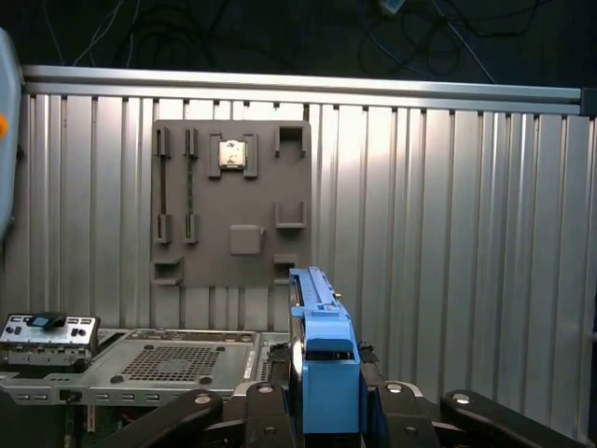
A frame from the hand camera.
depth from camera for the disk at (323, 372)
The disk at (323, 372) sits about 0.132 m away.
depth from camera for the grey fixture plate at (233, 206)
The grey fixture plate at (233, 206) sits about 0.482 m away.
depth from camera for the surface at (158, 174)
The surface at (158, 174) sits about 0.474 m away.
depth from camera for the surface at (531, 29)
The surface at (531, 29) sits about 1.317 m away.
